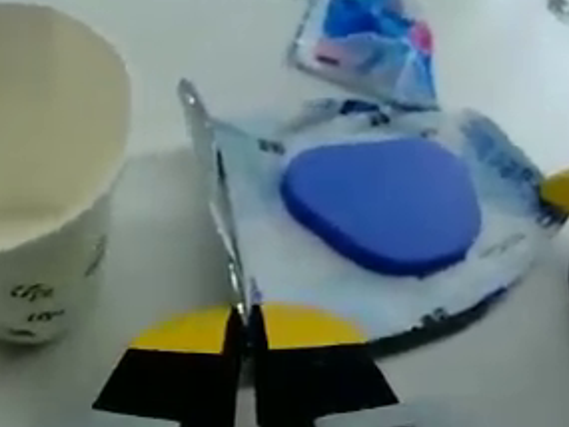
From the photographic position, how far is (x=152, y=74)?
0.202m

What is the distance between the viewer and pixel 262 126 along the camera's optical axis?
0.635 ft

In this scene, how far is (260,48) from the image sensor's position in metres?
0.249

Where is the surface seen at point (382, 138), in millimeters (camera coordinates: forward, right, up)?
(216, 52, 38)

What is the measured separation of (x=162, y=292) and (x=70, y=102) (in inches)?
2.89

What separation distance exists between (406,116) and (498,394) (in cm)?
16.1

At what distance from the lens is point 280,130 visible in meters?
0.197

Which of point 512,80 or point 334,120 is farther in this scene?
point 512,80

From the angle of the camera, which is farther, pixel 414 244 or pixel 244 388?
pixel 414 244

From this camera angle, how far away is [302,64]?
0.248m

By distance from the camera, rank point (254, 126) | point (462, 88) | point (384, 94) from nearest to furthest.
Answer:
point (254, 126), point (384, 94), point (462, 88)

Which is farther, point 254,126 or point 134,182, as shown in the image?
point 254,126

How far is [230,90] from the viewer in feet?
0.706

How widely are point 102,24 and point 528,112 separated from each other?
358 mm

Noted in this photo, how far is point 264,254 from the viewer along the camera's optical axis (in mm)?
155

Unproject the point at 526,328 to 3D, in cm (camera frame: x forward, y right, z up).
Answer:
(18.7, 12.3, -6.4)

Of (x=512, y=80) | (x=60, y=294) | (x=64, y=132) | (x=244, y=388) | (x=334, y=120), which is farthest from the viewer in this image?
(x=512, y=80)

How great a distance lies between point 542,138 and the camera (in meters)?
0.317

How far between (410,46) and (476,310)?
15.1 cm

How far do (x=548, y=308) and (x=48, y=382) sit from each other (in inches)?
9.20

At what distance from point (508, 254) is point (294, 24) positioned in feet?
0.686

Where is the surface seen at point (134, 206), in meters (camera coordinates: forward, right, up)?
(0.157, -0.057, 0.002)

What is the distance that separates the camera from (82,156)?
0.356ft
